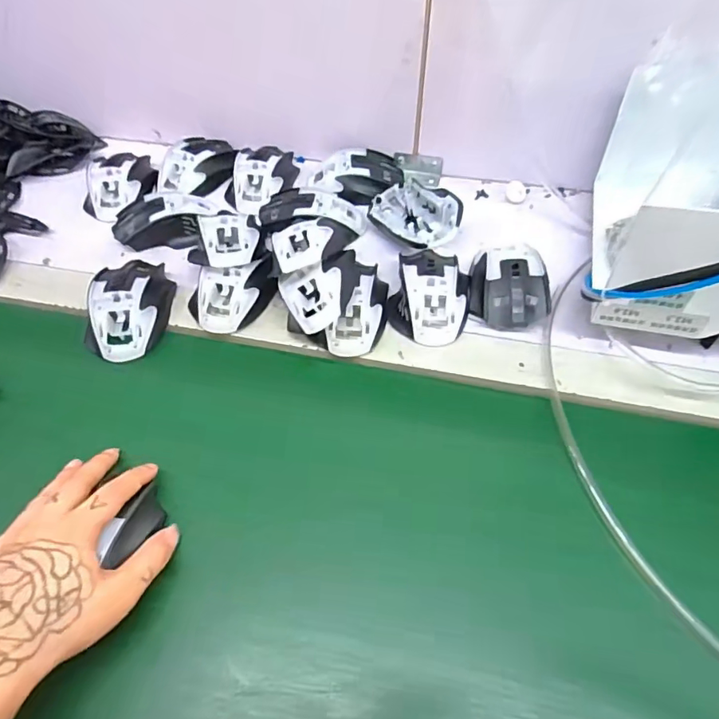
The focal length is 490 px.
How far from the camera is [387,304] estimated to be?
0.480 m

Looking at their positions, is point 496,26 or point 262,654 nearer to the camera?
point 262,654

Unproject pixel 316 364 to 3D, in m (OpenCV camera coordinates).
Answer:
(-0.040, 0.005, 0.452)

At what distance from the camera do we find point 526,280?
0.457 metres

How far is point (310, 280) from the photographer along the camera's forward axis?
0.436m

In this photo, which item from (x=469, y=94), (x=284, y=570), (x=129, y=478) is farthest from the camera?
(x=469, y=94)

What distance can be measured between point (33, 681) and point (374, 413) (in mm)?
290

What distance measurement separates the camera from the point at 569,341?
46.6 centimetres

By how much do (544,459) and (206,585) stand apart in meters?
0.276

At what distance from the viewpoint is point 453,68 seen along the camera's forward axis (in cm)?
50.4

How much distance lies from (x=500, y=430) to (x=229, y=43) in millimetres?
565

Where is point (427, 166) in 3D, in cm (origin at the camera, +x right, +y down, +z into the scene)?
(8.3, -23.7, 60.7)

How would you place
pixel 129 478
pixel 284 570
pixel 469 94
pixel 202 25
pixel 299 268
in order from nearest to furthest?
pixel 129 478 < pixel 284 570 < pixel 299 268 < pixel 469 94 < pixel 202 25

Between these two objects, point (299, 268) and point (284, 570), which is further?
point (299, 268)

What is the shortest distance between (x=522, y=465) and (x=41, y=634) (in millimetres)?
339

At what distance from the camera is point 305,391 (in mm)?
444

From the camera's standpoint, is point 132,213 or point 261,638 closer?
point 261,638

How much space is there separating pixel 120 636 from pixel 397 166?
1.773ft

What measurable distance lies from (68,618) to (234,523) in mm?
131

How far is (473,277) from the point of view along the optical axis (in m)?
0.483

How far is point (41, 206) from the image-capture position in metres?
0.591

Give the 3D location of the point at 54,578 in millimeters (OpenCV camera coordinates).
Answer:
(-179, 128, 289)

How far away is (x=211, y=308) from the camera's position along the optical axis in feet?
1.547
